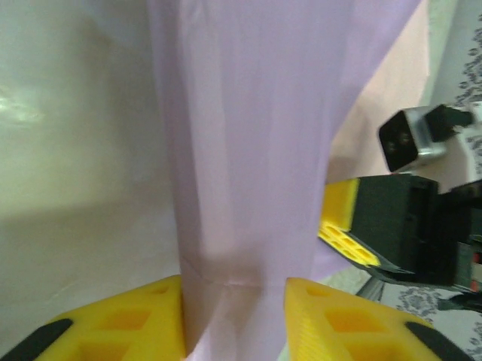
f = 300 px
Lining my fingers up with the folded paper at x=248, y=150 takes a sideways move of 0.5 cm to the right.
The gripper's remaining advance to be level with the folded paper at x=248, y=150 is 6.4 cm.
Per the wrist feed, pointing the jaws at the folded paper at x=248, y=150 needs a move up.
